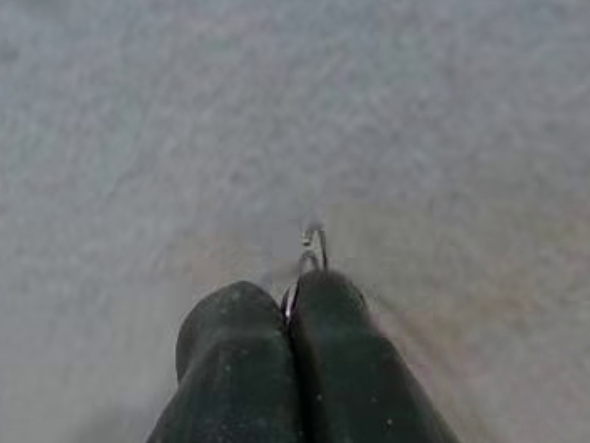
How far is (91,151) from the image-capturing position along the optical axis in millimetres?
115

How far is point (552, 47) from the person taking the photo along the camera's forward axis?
91 mm

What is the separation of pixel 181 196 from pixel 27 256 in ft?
0.128

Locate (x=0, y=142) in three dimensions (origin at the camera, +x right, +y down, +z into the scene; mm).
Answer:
(-53, -14, 119)

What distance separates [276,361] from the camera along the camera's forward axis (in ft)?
0.259

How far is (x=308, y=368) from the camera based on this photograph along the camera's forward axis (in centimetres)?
8.2

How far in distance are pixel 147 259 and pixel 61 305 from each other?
0.083ft

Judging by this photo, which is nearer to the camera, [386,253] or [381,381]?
[381,381]

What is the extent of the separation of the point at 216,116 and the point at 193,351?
3.7 centimetres

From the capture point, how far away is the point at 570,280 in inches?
4.09

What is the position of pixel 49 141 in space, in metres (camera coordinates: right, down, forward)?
(-0.043, -0.014, 0.116)

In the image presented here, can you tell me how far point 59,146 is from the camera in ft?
0.382

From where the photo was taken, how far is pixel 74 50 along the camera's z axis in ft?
0.354

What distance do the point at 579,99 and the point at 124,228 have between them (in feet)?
0.243

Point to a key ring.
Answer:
[311,243]

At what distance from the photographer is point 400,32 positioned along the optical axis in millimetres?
95
